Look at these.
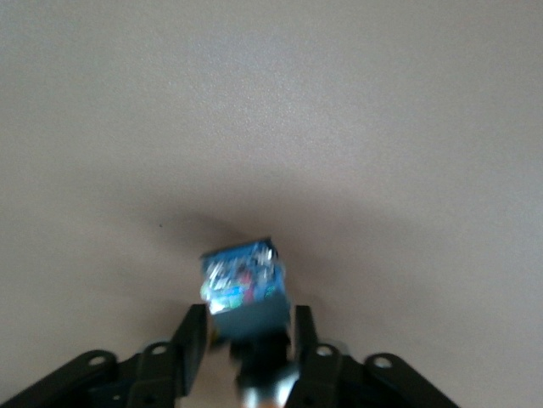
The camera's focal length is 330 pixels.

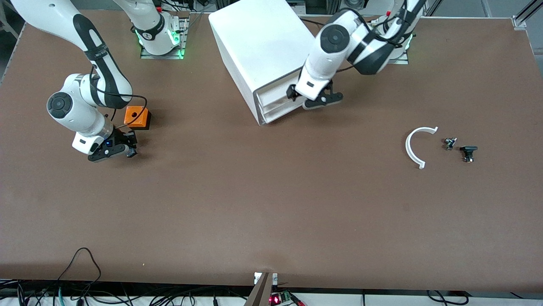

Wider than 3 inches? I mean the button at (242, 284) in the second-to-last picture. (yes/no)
No.
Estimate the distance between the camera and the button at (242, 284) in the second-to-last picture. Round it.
About 5 inches.
